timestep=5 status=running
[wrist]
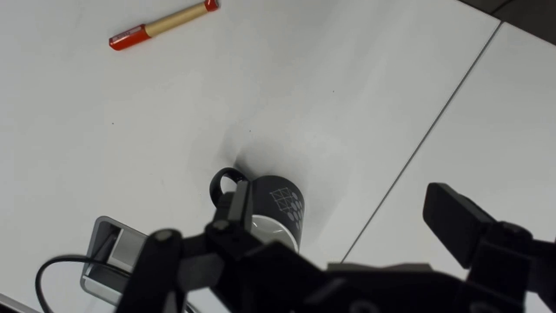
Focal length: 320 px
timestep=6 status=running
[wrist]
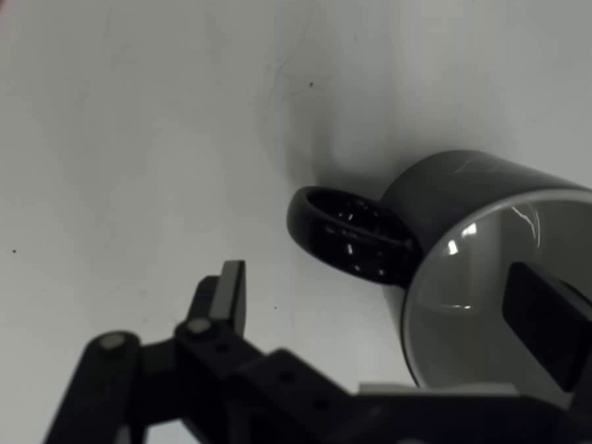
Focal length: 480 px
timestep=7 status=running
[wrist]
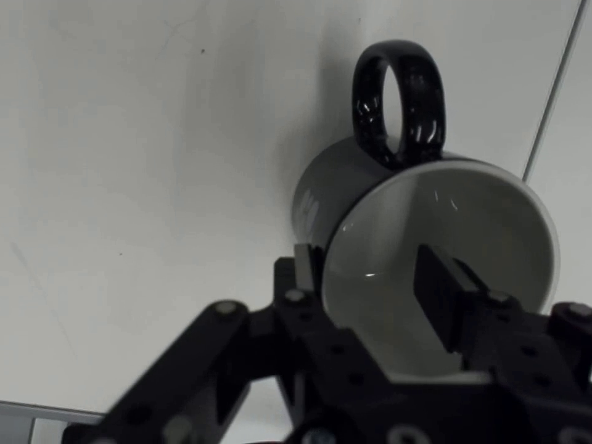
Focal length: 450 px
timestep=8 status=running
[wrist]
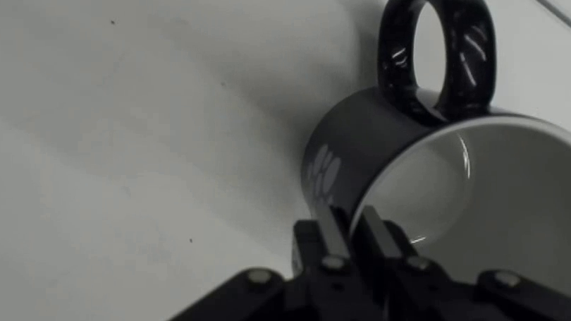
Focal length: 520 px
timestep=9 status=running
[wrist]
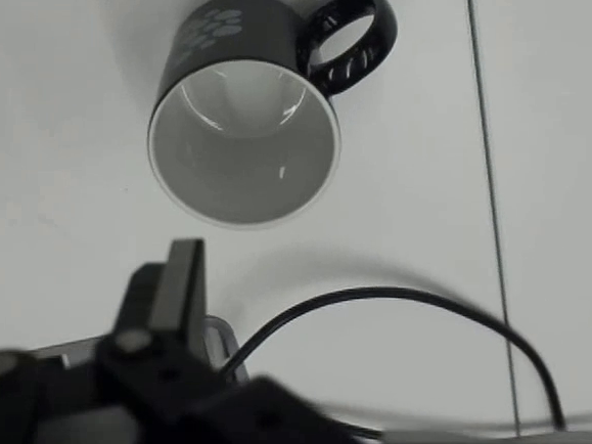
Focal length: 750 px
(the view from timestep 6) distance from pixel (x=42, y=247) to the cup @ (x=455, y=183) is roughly 20.8 centimetres
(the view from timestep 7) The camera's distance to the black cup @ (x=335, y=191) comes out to 17.8 centimetres.
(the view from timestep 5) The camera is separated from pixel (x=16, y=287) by 53.1 centimetres.
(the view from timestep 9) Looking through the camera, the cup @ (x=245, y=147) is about 40.9 centimetres away.
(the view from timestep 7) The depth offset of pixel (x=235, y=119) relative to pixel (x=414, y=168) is 7.3 centimetres.
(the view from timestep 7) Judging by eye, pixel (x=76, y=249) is 23.8 centimetres from the camera.
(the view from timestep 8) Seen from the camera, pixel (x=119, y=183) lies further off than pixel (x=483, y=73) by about 7.4 centimetres.
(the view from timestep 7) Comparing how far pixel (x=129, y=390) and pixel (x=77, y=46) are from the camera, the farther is pixel (x=77, y=46).
